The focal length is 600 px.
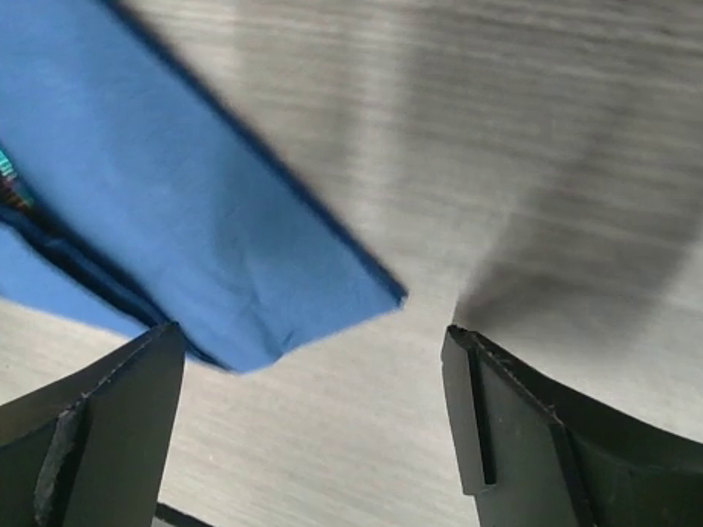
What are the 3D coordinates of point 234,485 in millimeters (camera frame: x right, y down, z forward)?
(-59, 112, 296)

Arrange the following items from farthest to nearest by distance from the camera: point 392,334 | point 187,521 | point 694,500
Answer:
point 187,521
point 392,334
point 694,500

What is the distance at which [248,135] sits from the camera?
134 millimetres

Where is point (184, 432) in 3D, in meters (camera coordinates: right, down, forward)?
(-0.078, 0.078, 0.272)

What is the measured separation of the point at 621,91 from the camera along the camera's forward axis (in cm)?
9.8

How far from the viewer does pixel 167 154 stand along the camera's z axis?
14.6cm

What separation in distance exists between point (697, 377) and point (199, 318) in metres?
0.14

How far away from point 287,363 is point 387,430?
41 mm

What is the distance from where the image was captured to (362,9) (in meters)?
0.10

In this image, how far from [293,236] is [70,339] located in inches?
5.88

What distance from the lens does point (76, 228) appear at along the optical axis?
18.3 cm

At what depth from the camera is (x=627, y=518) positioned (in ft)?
0.21

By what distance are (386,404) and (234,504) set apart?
0.17m

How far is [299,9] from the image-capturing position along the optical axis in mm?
108

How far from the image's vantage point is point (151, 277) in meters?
0.18

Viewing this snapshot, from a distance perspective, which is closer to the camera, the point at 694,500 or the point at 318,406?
the point at 694,500

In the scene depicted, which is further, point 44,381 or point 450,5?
point 44,381

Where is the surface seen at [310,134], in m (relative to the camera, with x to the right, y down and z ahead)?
(-0.009, -0.028, 0.127)

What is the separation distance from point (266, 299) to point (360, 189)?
0.06 m

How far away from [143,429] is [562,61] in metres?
0.10

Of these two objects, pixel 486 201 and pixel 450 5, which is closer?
pixel 450 5

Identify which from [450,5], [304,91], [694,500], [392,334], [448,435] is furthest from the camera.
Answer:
[448,435]

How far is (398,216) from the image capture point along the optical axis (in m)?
0.13
